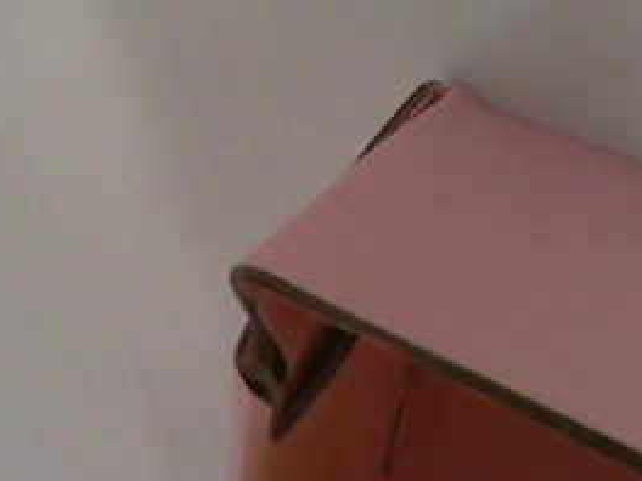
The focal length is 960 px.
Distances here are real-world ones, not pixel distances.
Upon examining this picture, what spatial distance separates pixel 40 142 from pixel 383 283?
0.238 ft

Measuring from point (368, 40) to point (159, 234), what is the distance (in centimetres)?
4.2

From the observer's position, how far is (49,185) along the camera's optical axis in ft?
0.42

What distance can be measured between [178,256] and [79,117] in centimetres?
2.2

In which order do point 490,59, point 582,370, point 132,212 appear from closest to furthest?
point 582,370, point 490,59, point 132,212

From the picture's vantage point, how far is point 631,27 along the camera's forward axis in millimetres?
79

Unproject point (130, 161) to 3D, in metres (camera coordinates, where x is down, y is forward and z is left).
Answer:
(-0.010, 0.117, 0.024)

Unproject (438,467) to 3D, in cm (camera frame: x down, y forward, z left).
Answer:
(2.3, 10.0, -1.2)

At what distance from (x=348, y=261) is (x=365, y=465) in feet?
0.10

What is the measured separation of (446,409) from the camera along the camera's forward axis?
0.10 metres

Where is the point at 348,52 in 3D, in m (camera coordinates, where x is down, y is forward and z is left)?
(-0.018, 0.094, -0.003)

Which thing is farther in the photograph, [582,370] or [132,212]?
[132,212]

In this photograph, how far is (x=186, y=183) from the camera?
4.47 inches

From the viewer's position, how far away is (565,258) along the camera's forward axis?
0.07m

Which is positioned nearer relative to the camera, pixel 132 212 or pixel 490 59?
pixel 490 59

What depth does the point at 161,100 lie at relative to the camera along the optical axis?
10.9 cm

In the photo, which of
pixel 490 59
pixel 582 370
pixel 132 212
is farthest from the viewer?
pixel 132 212

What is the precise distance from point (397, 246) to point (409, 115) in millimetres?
22

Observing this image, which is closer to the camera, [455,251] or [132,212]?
[455,251]

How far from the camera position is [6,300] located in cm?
14.6

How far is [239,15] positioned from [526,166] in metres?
0.04

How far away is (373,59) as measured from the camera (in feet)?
0.30

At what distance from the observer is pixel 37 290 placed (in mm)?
140
